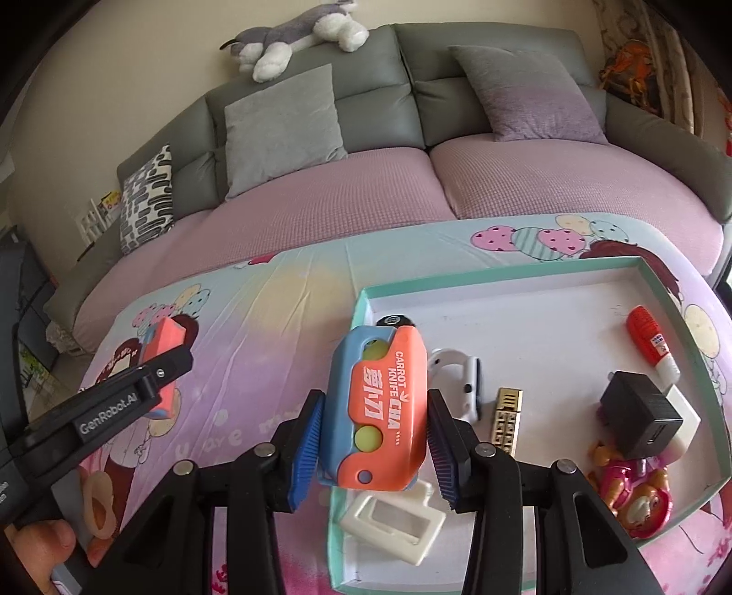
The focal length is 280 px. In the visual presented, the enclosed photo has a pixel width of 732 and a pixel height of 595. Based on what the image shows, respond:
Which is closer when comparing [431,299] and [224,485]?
[224,485]

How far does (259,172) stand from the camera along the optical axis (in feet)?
2.293

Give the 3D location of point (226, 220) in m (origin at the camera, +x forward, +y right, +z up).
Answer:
(0.609, -0.364, 0.259)

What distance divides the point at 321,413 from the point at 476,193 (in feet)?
1.491

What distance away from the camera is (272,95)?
0.635 m

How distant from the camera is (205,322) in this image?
0.329 meters

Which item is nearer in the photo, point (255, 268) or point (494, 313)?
point (494, 313)

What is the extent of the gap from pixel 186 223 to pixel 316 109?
642 mm

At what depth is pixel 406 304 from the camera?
24.8cm

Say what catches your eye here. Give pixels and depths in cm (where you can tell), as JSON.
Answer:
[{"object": "carrot knife", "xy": [382, 412], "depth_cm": 10.2}, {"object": "cream wall", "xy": [151, 55]}]

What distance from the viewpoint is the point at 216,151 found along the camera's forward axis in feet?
2.792

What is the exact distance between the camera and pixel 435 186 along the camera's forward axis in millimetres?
504

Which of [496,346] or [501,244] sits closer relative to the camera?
[496,346]

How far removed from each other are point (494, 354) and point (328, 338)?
147 millimetres

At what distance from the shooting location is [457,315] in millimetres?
233

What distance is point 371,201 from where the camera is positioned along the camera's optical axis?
0.458m

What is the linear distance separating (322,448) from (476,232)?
1.000ft

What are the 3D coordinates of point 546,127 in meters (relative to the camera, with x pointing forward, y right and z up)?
(0.515, 0.479, 0.533)
